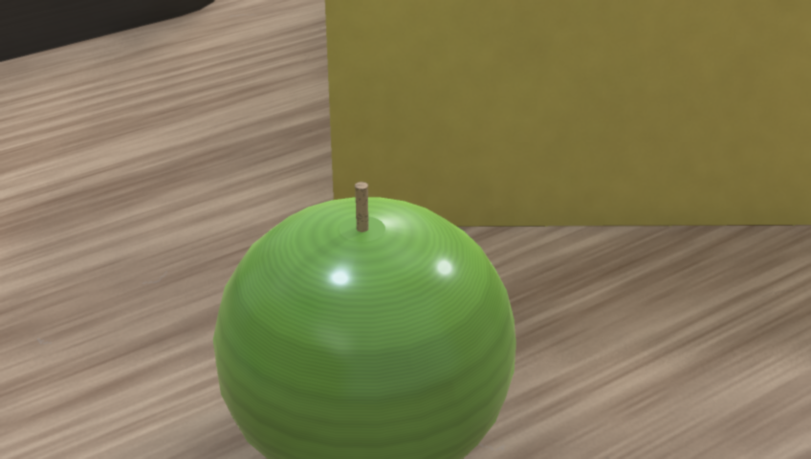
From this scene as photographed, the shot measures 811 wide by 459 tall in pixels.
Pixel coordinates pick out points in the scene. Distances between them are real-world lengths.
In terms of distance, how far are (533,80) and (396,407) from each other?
12.3cm

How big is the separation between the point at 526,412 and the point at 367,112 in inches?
3.75

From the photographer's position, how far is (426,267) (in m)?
0.22

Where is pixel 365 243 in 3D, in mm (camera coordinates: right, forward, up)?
(-8, 221, -3)

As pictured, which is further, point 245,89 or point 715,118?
point 245,89

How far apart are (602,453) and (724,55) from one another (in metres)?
0.11

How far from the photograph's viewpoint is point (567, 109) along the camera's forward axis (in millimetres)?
309

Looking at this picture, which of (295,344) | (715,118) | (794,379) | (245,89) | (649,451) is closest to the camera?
(295,344)

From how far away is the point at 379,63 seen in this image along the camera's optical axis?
0.986ft

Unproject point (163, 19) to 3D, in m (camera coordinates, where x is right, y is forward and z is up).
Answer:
(-0.098, 0.454, 0.085)

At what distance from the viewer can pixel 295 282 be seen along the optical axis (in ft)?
0.71

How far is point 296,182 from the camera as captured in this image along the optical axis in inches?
13.86

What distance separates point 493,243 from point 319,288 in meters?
0.12

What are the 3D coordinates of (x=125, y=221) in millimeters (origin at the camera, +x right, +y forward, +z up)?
(-83, 334, 2)

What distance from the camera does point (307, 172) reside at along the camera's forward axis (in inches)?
14.04

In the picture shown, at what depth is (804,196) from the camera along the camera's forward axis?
325 mm

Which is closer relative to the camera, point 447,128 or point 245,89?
point 447,128

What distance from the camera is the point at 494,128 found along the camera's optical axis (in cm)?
31.2

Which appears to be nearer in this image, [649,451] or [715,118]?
[649,451]

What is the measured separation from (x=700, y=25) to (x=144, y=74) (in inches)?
8.31

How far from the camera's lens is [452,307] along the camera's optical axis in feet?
0.71

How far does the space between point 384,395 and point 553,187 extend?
0.424ft

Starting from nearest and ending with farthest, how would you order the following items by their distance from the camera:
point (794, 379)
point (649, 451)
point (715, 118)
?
point (649, 451)
point (794, 379)
point (715, 118)
